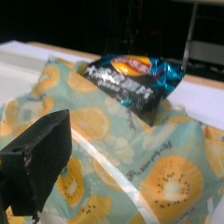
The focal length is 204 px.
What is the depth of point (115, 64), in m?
0.30
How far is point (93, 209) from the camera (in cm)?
13.2
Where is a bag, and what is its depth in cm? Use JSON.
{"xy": [122, 163], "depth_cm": 15.9}
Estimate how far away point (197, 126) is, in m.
0.15
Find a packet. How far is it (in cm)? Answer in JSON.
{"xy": [136, 81], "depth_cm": 28.7}
